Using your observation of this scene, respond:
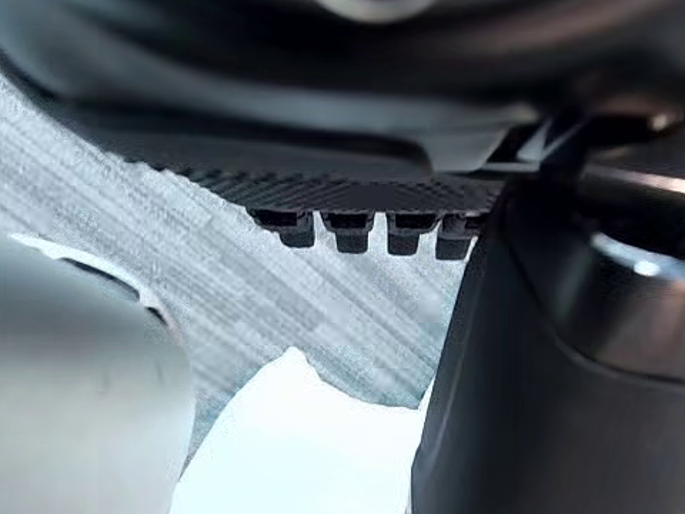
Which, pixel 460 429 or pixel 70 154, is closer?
pixel 460 429

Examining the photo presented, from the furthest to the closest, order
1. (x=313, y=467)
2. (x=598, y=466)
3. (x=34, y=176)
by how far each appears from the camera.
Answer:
1. (x=34, y=176)
2. (x=313, y=467)
3. (x=598, y=466)

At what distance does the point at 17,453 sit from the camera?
0.326 feet

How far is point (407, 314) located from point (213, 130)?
0.691 m

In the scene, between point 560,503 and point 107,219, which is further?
point 107,219

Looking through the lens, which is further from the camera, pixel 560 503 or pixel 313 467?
pixel 313 467

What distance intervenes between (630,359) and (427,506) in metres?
0.042

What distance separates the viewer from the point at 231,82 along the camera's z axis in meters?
0.050

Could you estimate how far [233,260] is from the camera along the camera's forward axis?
25.18 inches

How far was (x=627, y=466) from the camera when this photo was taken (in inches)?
1.77

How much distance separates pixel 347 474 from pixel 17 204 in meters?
0.512

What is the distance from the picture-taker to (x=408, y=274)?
73.7 cm

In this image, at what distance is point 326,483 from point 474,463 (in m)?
0.316

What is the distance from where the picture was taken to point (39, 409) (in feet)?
0.351

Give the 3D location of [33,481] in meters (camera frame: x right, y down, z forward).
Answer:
(-0.072, 0.053, 0.103)

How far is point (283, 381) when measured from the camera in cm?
50.7

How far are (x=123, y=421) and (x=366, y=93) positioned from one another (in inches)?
5.07

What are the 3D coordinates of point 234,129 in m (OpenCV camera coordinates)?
(-0.013, -0.015, 0.056)

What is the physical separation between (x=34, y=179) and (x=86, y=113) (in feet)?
2.041

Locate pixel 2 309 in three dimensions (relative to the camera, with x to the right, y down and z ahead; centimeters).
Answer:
(-7.7, 1.2, 10.5)

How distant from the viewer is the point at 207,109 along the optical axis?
5.4 cm

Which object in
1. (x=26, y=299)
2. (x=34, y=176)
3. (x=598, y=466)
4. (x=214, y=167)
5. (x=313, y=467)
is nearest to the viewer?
(x=598, y=466)

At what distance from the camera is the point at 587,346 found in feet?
0.145
